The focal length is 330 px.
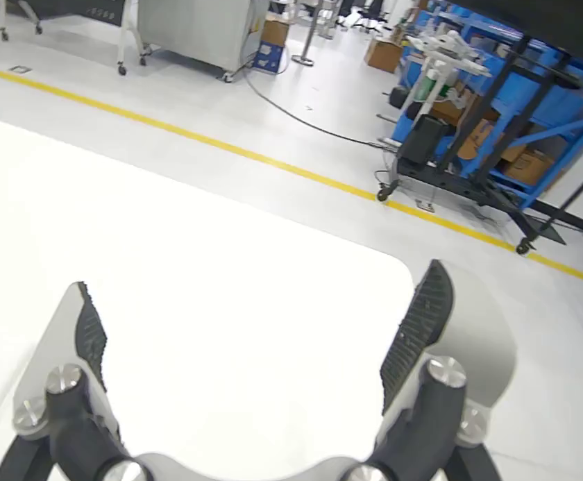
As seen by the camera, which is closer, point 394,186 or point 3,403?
point 3,403

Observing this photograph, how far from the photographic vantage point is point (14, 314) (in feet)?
0.838

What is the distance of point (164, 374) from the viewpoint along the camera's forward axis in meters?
0.272

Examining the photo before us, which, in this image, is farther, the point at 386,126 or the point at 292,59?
the point at 292,59

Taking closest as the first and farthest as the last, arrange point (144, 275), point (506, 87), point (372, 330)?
point (144, 275) < point (372, 330) < point (506, 87)

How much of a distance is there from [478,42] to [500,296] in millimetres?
2318

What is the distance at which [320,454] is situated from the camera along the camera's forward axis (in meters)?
0.272

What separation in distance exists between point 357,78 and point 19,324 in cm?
462.1

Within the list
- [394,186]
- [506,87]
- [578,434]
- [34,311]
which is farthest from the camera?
[506,87]

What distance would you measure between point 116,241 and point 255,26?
3.340 metres

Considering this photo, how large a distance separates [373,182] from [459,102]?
3.844ft

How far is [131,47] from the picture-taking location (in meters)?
2.830

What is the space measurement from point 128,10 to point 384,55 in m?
4.287

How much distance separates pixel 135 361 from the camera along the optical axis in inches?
10.61

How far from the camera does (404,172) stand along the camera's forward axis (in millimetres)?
2245

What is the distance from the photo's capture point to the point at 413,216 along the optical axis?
2.131m

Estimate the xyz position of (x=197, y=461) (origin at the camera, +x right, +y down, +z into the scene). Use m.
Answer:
(-0.070, 0.170, 0.234)

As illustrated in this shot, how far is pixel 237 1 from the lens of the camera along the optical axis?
102.01 inches

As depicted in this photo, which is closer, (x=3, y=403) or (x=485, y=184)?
(x=3, y=403)

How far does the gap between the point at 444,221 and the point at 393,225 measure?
421 mm

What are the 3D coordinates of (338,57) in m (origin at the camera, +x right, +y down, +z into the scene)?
(0.644, -2.526, 4.802)

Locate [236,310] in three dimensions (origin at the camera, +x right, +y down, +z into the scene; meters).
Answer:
(-0.057, 0.073, 0.347)

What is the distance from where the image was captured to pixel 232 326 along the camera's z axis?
1.088 ft
